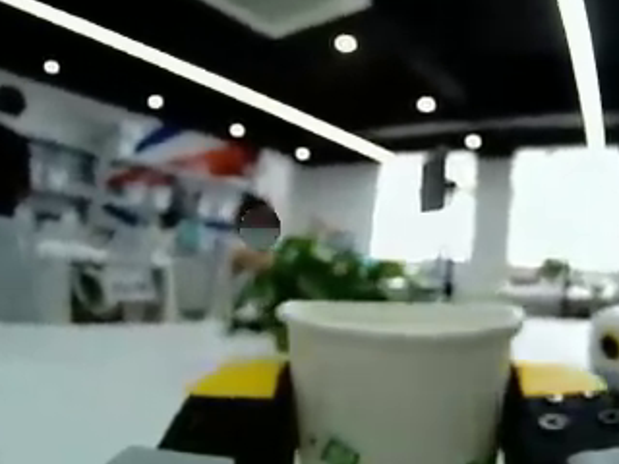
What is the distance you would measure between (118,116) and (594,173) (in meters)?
6.385

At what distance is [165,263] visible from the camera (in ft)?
9.724

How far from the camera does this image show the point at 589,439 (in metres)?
0.065

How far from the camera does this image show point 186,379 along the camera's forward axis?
775 millimetres

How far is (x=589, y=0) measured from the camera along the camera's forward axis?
6.679 ft

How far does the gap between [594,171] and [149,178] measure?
5.979m

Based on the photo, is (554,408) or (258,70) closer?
(554,408)

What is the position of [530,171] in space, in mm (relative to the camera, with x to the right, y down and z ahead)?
(2992, -792, 4985)

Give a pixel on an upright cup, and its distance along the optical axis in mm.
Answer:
[399,443], 86 mm

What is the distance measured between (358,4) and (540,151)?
3.946 m

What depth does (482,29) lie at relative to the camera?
2.733 meters

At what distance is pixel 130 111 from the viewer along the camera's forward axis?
16.762 feet

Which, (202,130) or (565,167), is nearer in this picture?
(565,167)

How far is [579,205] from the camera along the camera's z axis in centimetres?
450.8

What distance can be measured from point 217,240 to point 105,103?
254.5 centimetres

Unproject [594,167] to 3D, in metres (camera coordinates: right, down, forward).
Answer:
(3.706, -0.783, 4.420)

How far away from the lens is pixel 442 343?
8.2cm

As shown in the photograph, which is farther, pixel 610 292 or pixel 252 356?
pixel 610 292
